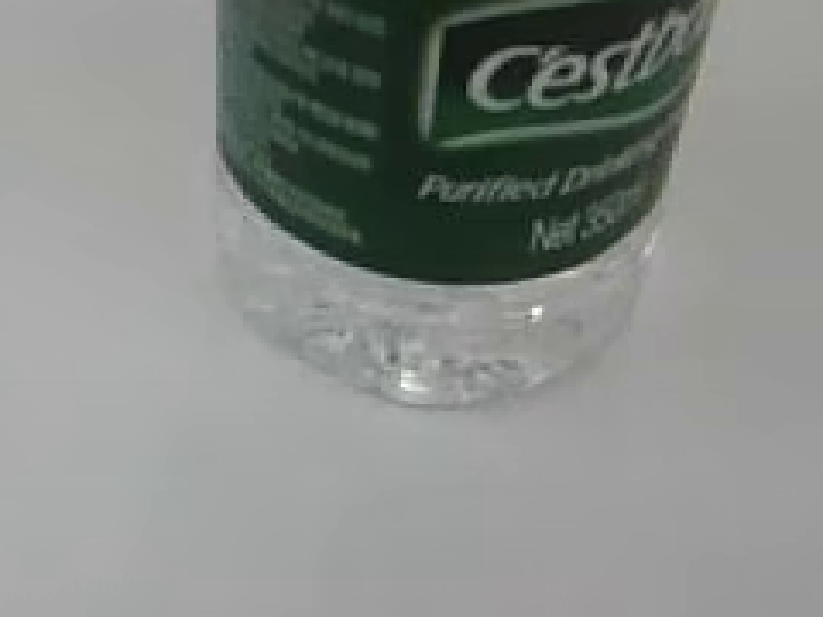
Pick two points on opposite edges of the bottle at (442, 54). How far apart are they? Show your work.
Real size ~ 5.5 cm
Edge pixels: (217, 54), (704, 54)
Apparent size = 704 - 217 = 487 px
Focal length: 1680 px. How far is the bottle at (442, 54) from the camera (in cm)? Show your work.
Distance from the camera = focal length * real size / apparent size = 1680 * 5.5 / 487 = 19.0 cm
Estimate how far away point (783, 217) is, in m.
0.242
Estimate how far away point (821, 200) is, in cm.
24.3
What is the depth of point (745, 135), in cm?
25.3
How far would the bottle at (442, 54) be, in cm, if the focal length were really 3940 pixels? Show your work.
Distance from the camera = focal length * real size / apparent size = 3940 * 5.5 / 487 = 44.5 cm
